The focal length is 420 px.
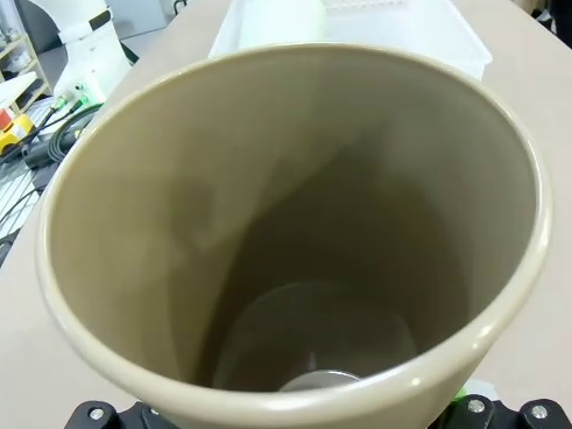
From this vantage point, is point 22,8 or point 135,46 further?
point 22,8

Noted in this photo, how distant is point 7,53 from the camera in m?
2.54

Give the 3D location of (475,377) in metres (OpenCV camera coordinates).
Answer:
(0.092, 0.080, 0.183)

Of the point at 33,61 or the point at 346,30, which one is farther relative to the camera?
the point at 33,61

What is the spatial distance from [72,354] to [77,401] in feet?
0.11

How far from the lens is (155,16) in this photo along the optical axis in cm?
351.8

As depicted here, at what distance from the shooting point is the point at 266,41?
0.32 metres

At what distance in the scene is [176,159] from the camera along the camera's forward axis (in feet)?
0.38

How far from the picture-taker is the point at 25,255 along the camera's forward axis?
31.5 centimetres

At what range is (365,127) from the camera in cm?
12.1

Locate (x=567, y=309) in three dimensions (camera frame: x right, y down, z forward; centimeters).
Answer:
(15.6, 5.3, 19.5)

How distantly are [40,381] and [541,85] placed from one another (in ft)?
1.62

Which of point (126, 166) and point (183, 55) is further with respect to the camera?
point (183, 55)

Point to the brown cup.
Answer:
[289,248]

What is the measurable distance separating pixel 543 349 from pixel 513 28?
457 mm

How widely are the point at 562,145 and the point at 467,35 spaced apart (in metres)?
0.12

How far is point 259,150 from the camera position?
0.13 metres

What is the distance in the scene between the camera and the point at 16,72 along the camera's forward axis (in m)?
2.74
